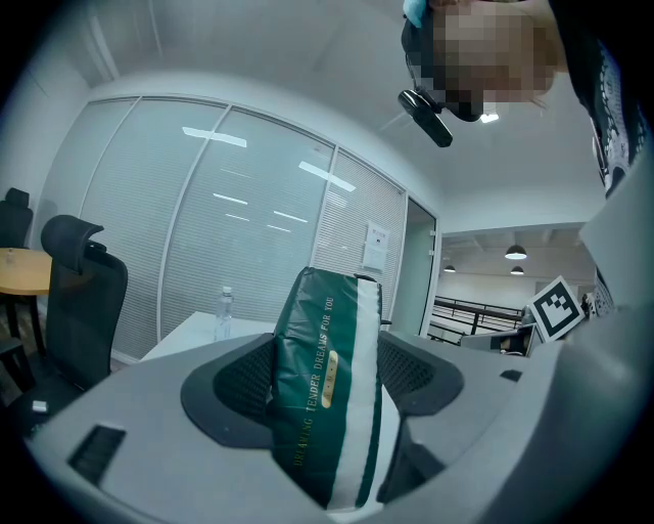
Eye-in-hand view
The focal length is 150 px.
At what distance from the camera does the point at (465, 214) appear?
1871 mm
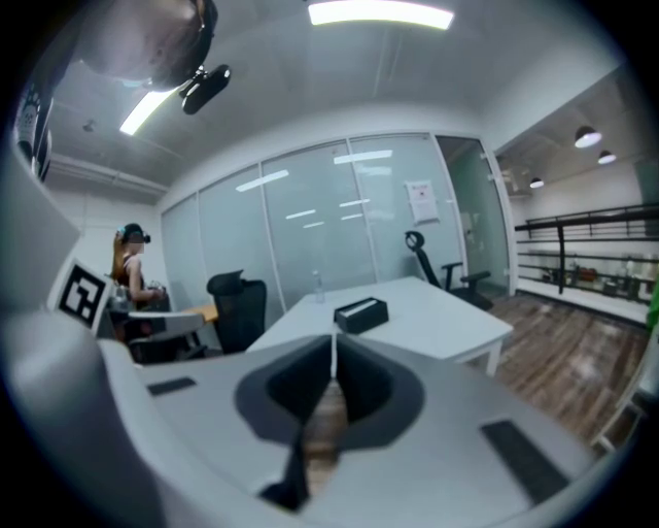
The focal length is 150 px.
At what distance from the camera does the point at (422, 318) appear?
585 mm
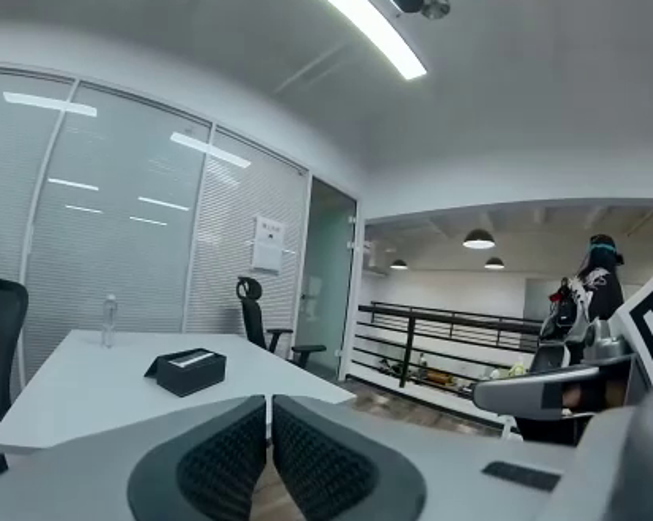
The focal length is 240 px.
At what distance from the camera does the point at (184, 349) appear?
946 mm
